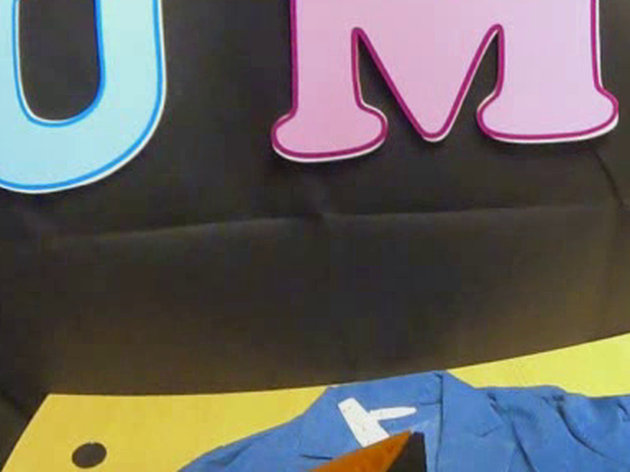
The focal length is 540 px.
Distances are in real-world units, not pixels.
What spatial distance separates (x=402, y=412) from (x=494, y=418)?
110mm

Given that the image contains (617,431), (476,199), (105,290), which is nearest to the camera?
(617,431)

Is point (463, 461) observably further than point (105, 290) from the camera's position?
No

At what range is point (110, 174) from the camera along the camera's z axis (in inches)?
21.52

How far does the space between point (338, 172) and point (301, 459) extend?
32.7 cm

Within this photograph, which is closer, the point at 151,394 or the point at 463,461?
the point at 463,461

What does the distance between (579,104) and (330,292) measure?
358 millimetres

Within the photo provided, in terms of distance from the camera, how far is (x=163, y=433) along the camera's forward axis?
0.599m

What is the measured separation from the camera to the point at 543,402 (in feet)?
1.534

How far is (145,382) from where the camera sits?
67.7 centimetres

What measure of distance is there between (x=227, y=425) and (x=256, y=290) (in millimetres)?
189

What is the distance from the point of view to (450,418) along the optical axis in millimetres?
489

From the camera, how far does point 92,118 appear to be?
0.516m

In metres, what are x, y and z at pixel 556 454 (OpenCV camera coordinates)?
(0.192, 0.224, 0.389)

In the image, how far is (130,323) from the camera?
2.084 ft

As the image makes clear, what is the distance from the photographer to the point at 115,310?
24.71 inches

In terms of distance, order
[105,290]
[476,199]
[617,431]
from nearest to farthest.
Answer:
[617,431] < [476,199] < [105,290]

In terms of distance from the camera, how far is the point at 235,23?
18.98 inches

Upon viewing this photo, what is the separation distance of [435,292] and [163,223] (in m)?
0.318

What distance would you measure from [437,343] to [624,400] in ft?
0.766

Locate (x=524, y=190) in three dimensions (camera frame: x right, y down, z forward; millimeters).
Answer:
(219, -54, 518)

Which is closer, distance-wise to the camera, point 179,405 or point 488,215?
point 488,215

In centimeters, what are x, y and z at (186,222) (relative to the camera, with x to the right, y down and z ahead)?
(-14.4, -1.5, 56.9)
